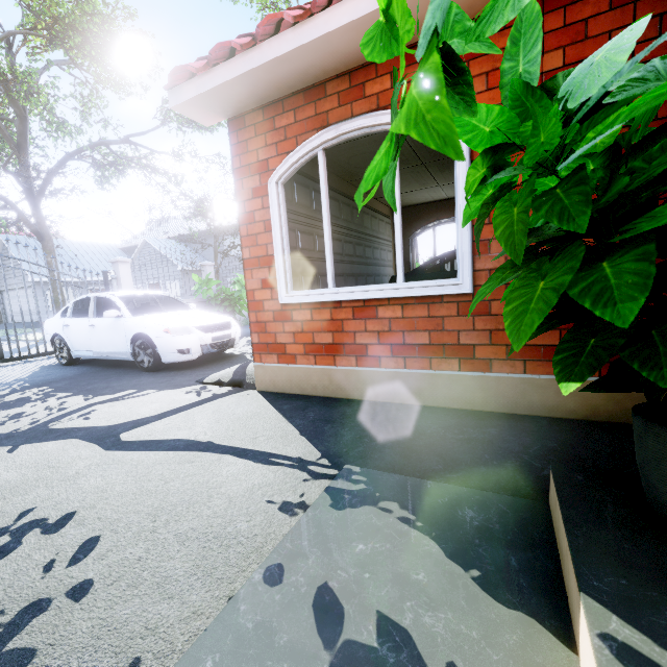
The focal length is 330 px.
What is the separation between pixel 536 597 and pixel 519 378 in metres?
2.00

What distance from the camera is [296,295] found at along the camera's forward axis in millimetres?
3611

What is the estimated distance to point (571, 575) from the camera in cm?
98

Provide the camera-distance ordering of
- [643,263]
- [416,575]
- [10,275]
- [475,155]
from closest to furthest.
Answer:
[643,263] → [416,575] → [475,155] → [10,275]

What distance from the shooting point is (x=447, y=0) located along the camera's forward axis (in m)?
0.70

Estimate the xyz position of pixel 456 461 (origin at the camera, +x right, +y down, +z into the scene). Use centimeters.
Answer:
(80, 83, 217)

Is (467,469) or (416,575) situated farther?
(467,469)

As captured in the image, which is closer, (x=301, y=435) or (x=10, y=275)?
(x=301, y=435)

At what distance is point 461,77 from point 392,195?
15.6 inches

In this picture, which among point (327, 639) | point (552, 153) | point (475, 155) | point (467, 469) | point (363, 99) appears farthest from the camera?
point (363, 99)

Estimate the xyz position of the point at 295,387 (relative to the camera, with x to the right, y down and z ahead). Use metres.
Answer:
(-0.44, 0.62, 3.85)

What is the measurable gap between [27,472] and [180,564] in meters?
1.84

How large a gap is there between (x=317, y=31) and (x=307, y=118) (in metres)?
0.73

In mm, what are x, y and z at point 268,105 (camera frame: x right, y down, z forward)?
(-676, -2363, 3461)

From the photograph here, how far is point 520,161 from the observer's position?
3.27 ft

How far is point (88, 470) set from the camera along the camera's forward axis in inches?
95.1

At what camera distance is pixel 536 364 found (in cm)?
271

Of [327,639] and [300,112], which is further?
[300,112]

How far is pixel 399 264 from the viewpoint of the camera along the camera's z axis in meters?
3.10

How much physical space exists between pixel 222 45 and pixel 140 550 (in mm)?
3798

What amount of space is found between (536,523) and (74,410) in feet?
15.1

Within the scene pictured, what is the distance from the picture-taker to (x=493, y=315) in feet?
9.18

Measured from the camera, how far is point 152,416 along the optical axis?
3471 millimetres
